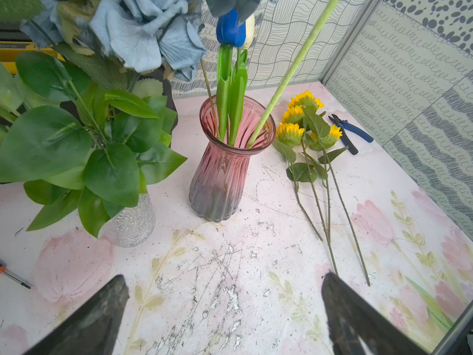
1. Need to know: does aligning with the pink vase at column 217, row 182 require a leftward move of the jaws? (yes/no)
Yes
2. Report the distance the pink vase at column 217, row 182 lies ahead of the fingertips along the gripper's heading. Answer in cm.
Looks like 20.7 cm.
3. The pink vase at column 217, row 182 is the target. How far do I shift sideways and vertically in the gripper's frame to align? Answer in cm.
Move 1.1 cm to the left and 6.5 cm down.
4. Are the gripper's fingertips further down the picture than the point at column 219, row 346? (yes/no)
No.
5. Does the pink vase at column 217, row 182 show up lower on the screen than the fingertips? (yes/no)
No.
